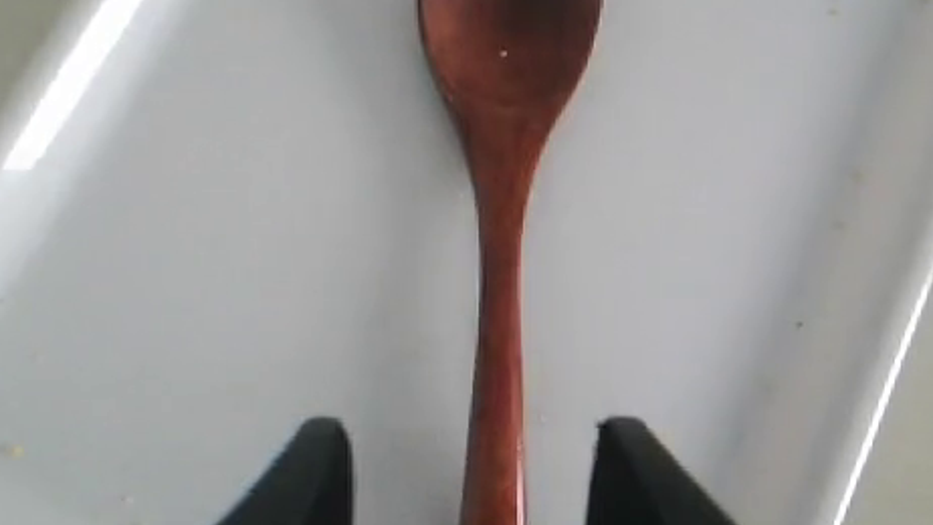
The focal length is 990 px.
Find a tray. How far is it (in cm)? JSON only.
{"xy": [204, 245], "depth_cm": 22.0}
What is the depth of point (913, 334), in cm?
22.3
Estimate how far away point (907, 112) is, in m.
0.230
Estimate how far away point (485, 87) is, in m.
0.221
